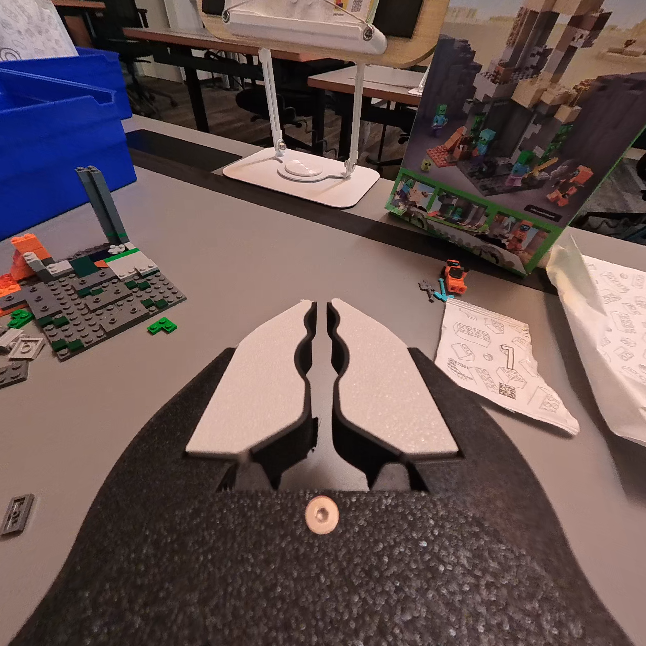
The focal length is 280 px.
point (360, 329) or point (458, 344) farther away: Point (458, 344).
3D dist point (164, 98) to point (265, 436): 509 cm.
camera depth of point (164, 98): 363 cm.
3D distance between point (458, 344) and point (514, 156): 19 cm.
camera depth of point (265, 436): 7 cm.
distance from camera to point (475, 201): 30 cm.
point (147, 81)–point (360, 329) distance: 608 cm.
depth at point (514, 156): 26 cm.
